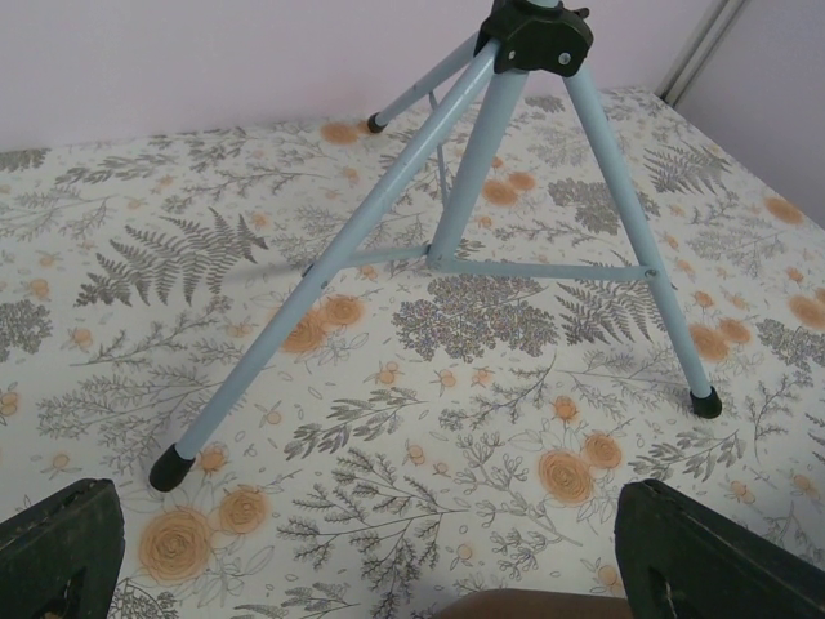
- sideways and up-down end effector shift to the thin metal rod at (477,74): 5.4 centimeters right, then 6.0 centimeters up
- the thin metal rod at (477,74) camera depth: 28.2 centimeters
